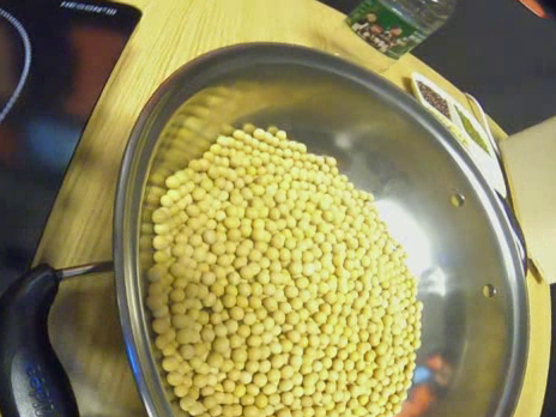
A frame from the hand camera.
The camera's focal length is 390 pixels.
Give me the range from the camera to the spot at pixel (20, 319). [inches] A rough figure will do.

3

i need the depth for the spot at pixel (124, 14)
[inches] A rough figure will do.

7

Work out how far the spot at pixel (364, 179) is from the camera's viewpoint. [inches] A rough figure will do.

9

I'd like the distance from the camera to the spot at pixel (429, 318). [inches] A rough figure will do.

9

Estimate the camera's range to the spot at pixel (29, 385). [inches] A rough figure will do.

3

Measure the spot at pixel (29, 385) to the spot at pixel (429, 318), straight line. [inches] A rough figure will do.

9

